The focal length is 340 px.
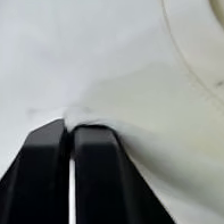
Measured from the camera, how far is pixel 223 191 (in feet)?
0.313

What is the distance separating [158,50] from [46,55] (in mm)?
59

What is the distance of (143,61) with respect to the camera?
5.25 inches

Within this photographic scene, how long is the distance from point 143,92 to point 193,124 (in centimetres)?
2.4

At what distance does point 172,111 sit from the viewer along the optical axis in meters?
0.113

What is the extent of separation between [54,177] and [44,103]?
0.297 ft

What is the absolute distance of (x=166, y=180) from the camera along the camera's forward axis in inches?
4.03

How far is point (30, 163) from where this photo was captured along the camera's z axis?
73 millimetres

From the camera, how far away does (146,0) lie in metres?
0.139

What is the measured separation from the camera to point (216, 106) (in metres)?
0.109

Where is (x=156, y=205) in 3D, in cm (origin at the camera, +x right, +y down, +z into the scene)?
(0.9, 1.8, 6.7)

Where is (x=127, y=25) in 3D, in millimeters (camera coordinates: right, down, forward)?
(6, -36, 143)

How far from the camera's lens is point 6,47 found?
182 millimetres

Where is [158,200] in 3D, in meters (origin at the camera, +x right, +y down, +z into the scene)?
(0.009, 0.018, 0.068)

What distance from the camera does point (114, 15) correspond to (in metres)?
0.148
